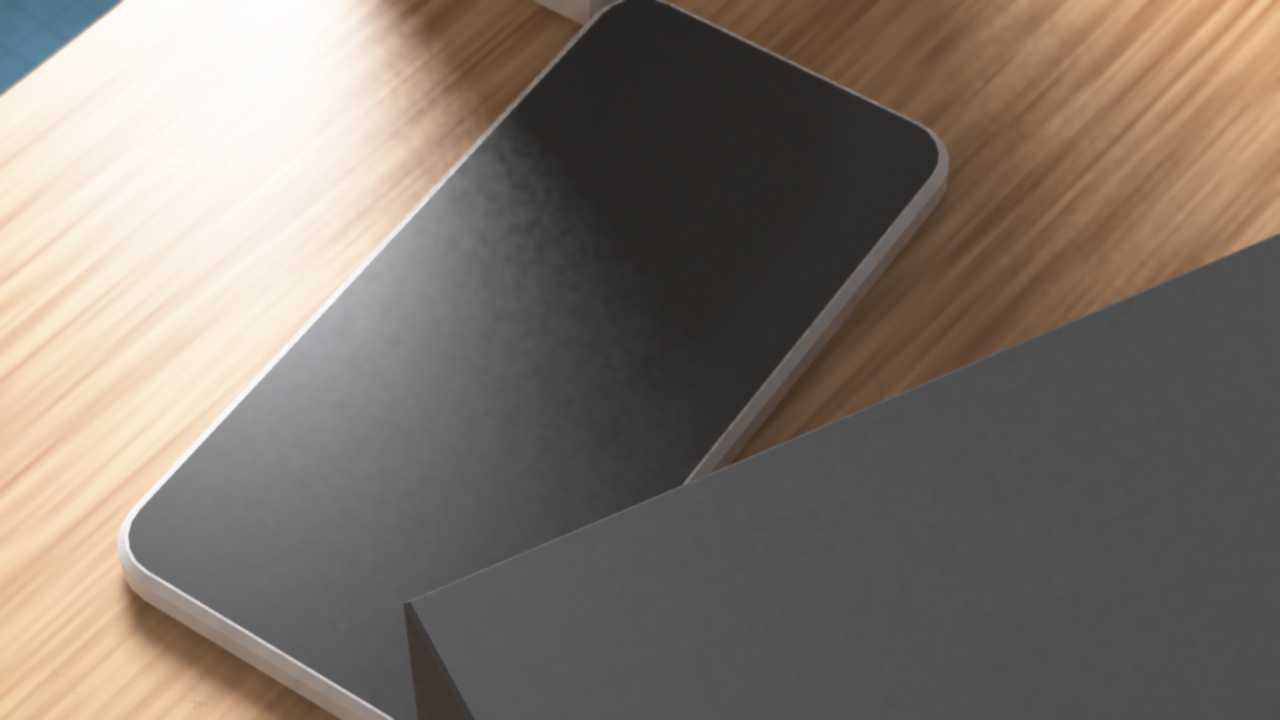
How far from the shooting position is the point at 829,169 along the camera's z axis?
54.6cm

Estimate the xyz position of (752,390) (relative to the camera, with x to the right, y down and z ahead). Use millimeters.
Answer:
(19, 5, 515)

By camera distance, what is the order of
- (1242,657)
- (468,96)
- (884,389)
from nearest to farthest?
1. (1242,657)
2. (884,389)
3. (468,96)

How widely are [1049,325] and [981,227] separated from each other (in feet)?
0.082

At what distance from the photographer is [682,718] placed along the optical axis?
0.401 metres

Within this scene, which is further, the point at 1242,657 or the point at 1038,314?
the point at 1038,314

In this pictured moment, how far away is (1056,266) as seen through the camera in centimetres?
54.2

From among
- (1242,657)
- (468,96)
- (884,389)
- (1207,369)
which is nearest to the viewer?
(1242,657)

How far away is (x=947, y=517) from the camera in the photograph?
0.421 meters

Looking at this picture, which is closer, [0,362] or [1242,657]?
[1242,657]

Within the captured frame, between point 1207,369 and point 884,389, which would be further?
point 884,389

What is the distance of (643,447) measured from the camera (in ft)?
1.667

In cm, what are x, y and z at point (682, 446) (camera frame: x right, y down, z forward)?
(0.7, 1.5, 50.8)

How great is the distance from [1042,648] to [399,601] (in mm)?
125

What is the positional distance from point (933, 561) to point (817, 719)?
30mm

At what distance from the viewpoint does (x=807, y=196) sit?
0.542 meters

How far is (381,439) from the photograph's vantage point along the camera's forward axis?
0.510m

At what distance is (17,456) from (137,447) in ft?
0.068

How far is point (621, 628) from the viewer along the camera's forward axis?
1.345 ft

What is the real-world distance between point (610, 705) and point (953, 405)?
0.230 ft

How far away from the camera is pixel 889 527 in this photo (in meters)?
0.420

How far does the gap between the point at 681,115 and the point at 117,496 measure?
126mm

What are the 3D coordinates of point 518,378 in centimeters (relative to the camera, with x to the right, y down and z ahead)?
(-2.1, 0.3, 51.7)
